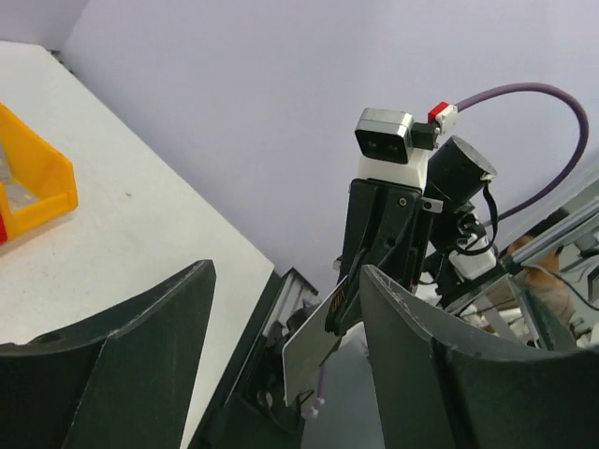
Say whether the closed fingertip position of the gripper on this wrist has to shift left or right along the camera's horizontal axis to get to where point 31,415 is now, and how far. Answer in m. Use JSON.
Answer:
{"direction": "left", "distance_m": 0.035}

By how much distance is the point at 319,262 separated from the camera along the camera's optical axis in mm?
897

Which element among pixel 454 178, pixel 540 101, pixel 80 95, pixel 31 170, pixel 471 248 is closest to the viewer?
pixel 454 178

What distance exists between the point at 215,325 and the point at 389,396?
0.55m

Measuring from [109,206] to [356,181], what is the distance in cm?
47.7

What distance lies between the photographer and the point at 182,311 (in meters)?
0.11

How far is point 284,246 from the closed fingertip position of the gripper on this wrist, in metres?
0.75

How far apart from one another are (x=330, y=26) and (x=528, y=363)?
0.79 metres

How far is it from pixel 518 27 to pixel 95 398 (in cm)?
84.1

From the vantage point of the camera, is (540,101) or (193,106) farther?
(193,106)

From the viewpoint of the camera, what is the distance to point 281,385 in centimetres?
61.7

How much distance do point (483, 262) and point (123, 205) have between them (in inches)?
22.40

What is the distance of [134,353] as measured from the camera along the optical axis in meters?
0.08

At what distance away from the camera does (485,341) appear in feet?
0.24

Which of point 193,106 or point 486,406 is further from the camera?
point 193,106

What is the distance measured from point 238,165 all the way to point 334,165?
0.728 ft

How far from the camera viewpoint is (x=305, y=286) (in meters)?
0.92

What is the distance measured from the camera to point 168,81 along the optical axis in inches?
32.08

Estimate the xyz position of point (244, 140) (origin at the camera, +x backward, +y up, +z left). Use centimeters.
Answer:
(-82.8, 19.8, 11.9)

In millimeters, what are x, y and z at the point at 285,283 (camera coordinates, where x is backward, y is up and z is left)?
(-865, -129, 27)

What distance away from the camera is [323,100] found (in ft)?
2.52

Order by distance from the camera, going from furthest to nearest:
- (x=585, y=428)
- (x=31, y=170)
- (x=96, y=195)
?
(x=96, y=195) > (x=31, y=170) > (x=585, y=428)

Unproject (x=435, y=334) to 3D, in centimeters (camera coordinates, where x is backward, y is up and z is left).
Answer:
(-7.8, -2.3, -2.9)

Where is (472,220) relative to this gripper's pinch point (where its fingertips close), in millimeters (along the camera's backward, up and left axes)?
(-255, 26, -198)

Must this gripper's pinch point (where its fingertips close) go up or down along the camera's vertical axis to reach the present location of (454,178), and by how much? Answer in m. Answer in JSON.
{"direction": "up", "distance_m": 0.065}

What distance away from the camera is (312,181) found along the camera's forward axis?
831 millimetres
